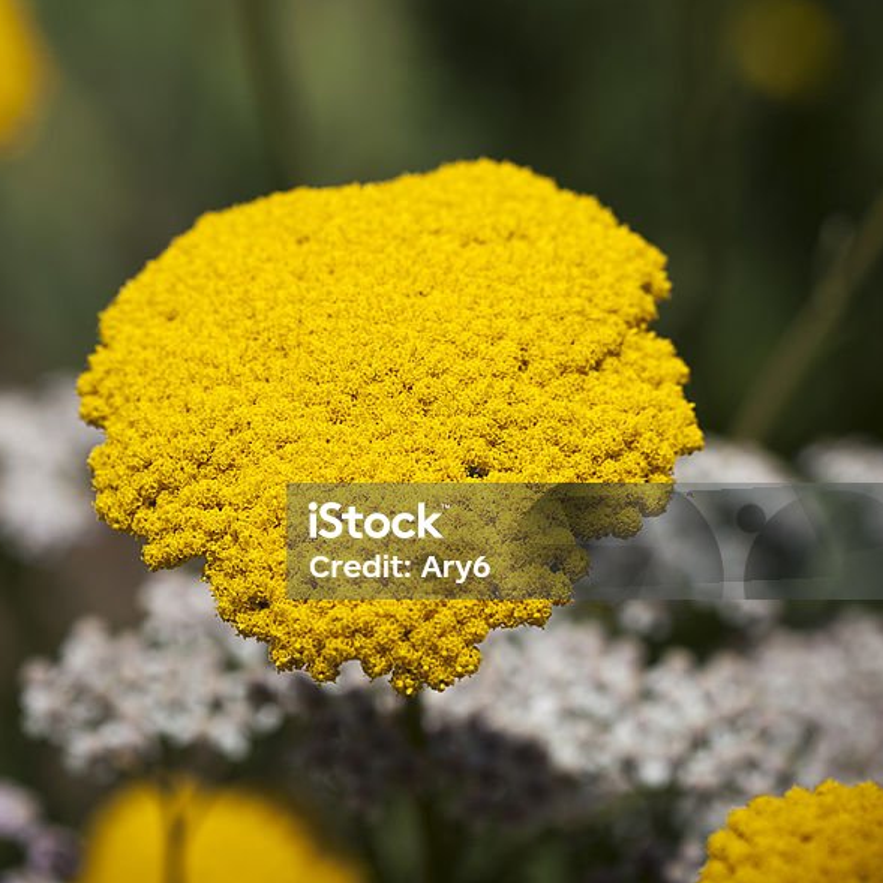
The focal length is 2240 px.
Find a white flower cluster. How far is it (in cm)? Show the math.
Position in the image: (152, 684)
Edges: (23, 709), (269, 666)
Apparent size = √((269 - 23)² + (709 - 666)²) = 250 px
Physical size ≈ 4.8 cm
Distance = focal length × physical size / apparent size = 2240 × 4.8 / 250 = 43.0 cm
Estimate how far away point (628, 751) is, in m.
0.425
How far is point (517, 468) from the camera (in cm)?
35.6
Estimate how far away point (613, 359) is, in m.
0.367
